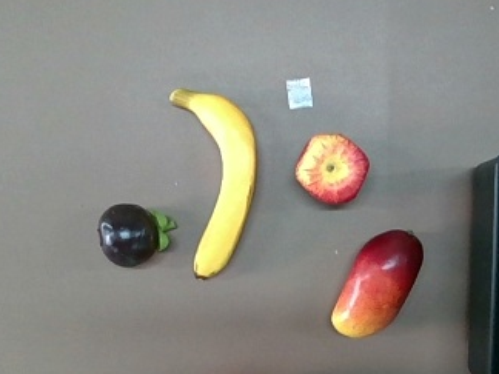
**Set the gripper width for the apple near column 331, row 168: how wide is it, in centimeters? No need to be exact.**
About 6 centimeters across.

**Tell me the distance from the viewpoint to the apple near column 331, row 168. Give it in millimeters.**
The apple near column 331, row 168 sits about 561 millimeters away.

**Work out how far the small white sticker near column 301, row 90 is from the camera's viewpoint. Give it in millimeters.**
Maybe 610 millimeters.

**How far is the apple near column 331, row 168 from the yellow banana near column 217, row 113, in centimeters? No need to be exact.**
roughly 13 centimeters

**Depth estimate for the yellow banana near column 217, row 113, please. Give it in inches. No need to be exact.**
23 inches or so.

